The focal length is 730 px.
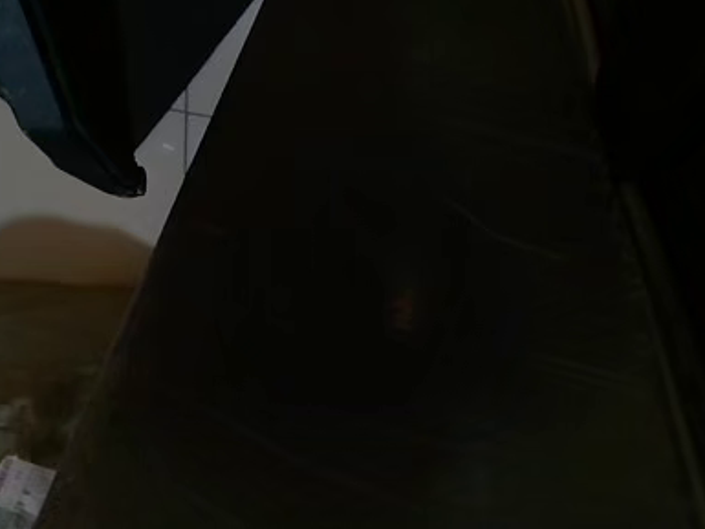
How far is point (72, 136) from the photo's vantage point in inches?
3.26

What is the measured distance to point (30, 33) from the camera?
6.9 cm

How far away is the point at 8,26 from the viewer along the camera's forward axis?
69 mm

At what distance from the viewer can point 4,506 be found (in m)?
0.854

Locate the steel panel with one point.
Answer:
[405,370]

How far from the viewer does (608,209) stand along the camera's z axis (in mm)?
105

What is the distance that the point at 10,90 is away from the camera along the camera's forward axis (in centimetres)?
7.9

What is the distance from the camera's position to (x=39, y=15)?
0.068 metres
